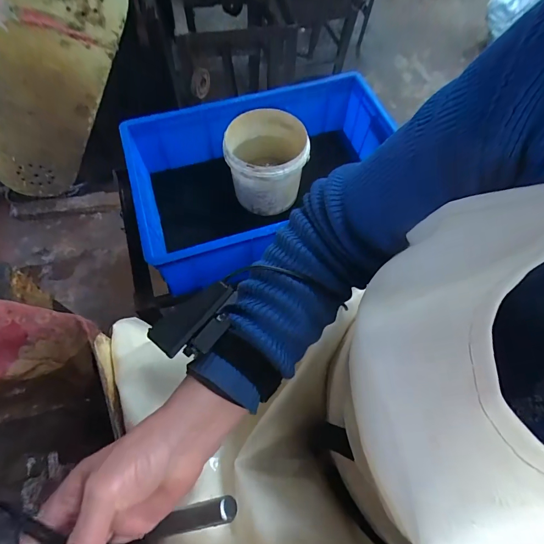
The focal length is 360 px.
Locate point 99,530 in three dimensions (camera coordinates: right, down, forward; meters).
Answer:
(-0.107, 0.160, 0.222)

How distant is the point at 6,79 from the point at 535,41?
48.73 inches

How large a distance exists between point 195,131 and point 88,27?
438 mm

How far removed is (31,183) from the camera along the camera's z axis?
4.194 feet

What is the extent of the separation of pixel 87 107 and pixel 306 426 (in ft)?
3.639

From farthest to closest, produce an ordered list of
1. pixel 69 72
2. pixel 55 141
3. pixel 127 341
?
pixel 55 141
pixel 69 72
pixel 127 341

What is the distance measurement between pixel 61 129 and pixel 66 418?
38.13 inches

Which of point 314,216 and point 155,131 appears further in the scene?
point 155,131

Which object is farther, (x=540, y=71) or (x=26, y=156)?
(x=26, y=156)

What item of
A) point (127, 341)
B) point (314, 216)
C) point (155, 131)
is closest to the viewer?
point (314, 216)

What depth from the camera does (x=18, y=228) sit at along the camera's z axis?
59.47 inches

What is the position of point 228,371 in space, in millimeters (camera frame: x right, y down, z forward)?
(-34, 77, 275)

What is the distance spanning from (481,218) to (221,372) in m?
0.201

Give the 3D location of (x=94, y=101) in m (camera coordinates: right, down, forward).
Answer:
(-0.533, -0.511, 1.069)

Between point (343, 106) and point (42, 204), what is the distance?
1.269 meters

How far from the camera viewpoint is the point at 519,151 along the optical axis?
0.172 meters

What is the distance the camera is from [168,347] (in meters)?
0.268

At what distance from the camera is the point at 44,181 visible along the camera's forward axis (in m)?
1.291

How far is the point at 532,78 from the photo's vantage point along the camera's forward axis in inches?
6.26

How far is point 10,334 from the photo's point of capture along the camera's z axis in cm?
39.8

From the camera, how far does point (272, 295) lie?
295 millimetres

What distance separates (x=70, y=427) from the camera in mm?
539

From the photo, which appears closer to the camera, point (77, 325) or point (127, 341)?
point (77, 325)
